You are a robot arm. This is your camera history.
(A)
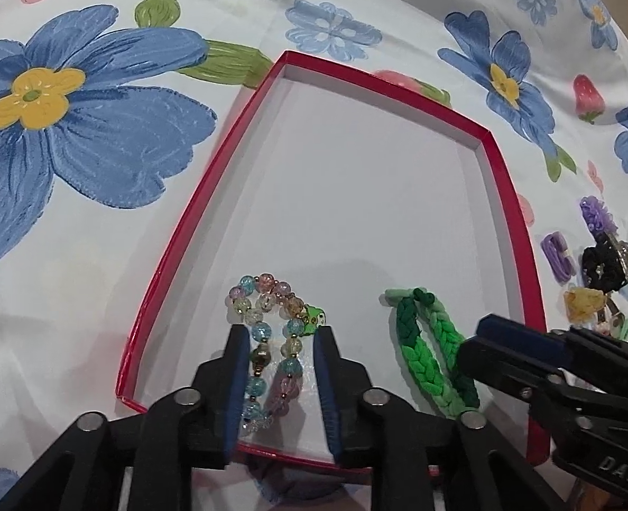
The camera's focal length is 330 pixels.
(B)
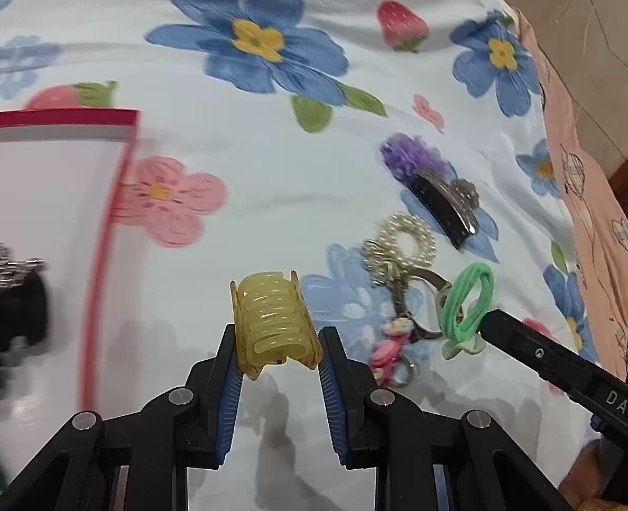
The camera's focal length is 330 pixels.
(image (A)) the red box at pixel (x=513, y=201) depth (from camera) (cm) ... 22
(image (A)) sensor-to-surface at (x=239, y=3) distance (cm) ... 27
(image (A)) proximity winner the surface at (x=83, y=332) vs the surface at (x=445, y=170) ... surface at (x=83, y=332)
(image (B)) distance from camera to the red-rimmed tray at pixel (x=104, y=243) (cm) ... 15
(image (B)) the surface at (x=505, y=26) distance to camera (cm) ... 51
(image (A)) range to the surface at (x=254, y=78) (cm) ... 23
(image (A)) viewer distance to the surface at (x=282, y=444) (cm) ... 12
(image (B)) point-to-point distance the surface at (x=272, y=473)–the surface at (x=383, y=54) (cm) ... 59
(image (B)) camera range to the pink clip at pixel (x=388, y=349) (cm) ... 20
